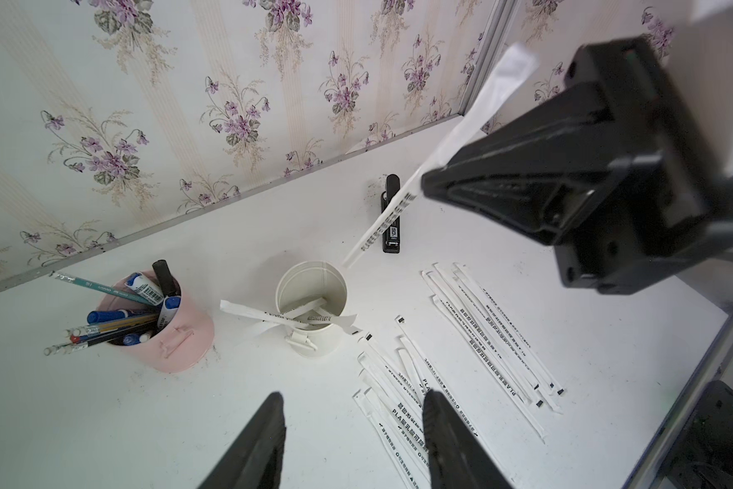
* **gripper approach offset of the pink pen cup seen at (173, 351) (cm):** 19.5
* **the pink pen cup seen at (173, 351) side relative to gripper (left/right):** left
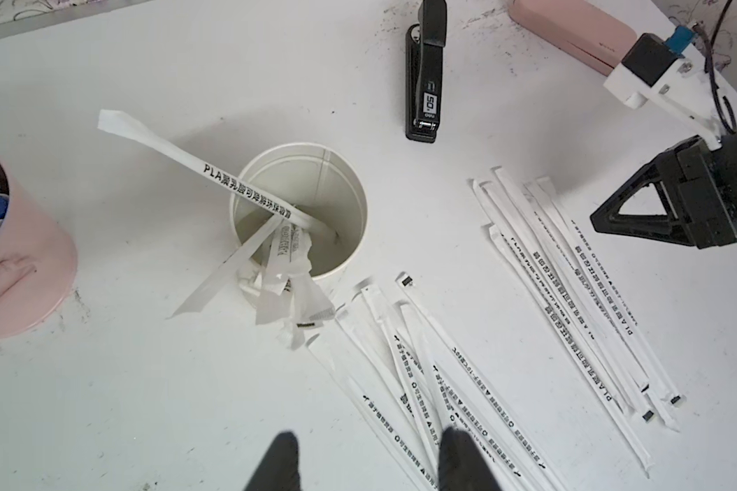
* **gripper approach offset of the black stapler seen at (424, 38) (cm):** 44.4
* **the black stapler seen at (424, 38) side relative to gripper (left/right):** right
